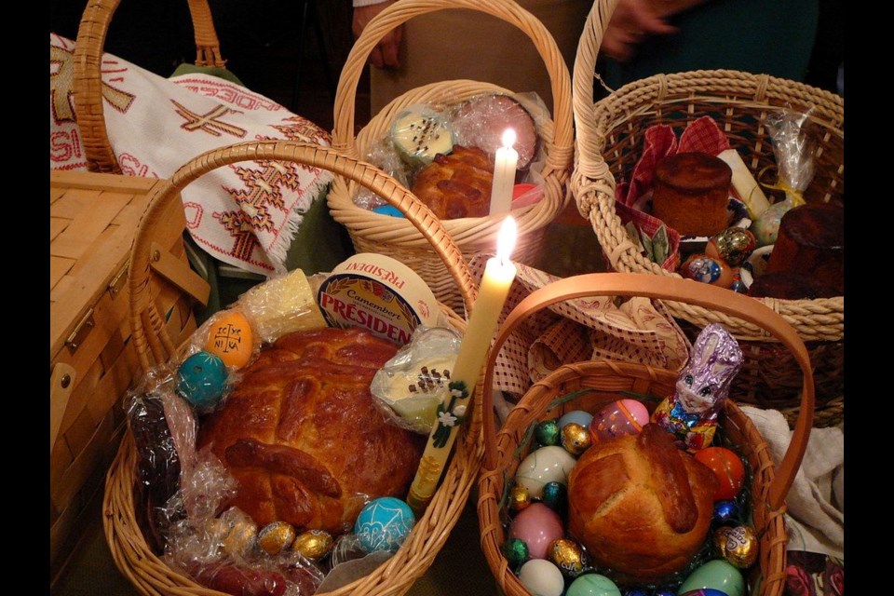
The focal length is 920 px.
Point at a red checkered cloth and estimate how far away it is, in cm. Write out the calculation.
Location: (644, 174)
Endpoints: (637, 228), (702, 116)
Size in the image = √((702 - 637)² + (228 - 116)²) = 129 px
Real size ≈ 14.8 cm
Depth = focal length · real size / size in the image = 920 · 14.8 / 129 = 105.6 cm
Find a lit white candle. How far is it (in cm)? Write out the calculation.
Location: (466, 368)
Endpoints: (418, 513), (513, 220)
Size in the image = √((513 - 418)² + (513 - 220)²) = 308 px
Real size ≈ 23.4 cm
Depth = focal length · real size / size in the image = 920 · 23.4 / 308 = 69.9 cm
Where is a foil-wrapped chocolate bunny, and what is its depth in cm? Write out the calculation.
Location: (701, 388)
Endpoints: (681, 440), (725, 330)
Size in the image = √((725 - 681)² + (440 - 330)²) = 118 px
Real size ≈ 10.0 cm
Depth = focal length · real size / size in the image = 920 · 10.0 / 118 = 78.0 cm
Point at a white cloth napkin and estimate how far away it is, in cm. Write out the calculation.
Location: (810, 484)
Endpoints: (778, 412), (836, 557)
Size in the image = √((836 - 778)² + (557 - 412)²) = 156 px
Real size ≈ 14.0 cm
Depth = focal length · real size / size in the image = 920 · 14.0 / 156 = 82.6 cm
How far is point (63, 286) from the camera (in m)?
0.813
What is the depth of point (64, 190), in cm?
93.5
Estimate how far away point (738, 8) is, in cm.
108.5
